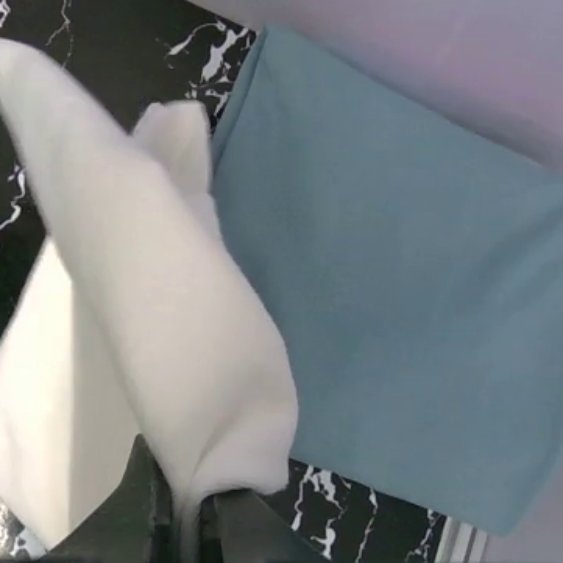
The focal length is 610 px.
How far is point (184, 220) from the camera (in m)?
0.139
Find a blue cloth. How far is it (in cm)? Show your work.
Pixel: (432, 275)
Endpoints: (317, 464), (458, 126)
Apparent span = sqrt((458 - 317)**2 + (464 - 126)**2) = 366 px
True span ~ 21.1 cm
Depth = focal length * true span / apparent span = 610 * 21.1 / 366 = 35.2 cm
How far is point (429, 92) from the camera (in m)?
0.396
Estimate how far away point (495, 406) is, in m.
0.337
